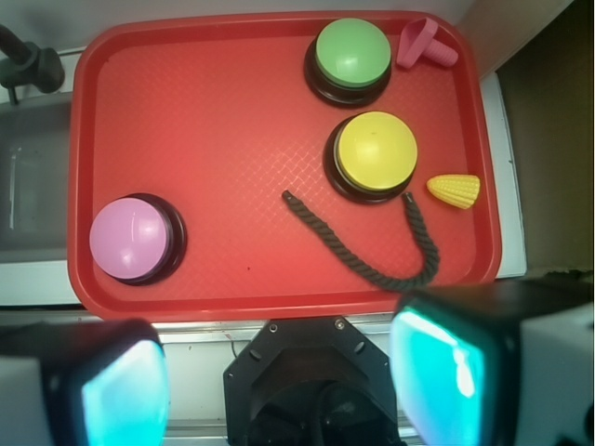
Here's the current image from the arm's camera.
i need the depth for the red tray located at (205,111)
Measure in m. about 0.307m
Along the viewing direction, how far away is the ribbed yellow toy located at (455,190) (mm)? about 281mm
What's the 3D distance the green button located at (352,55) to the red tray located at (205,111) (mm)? about 152mm
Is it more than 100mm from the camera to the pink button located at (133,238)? yes
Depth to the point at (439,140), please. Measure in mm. about 308mm
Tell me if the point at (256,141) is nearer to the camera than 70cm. yes
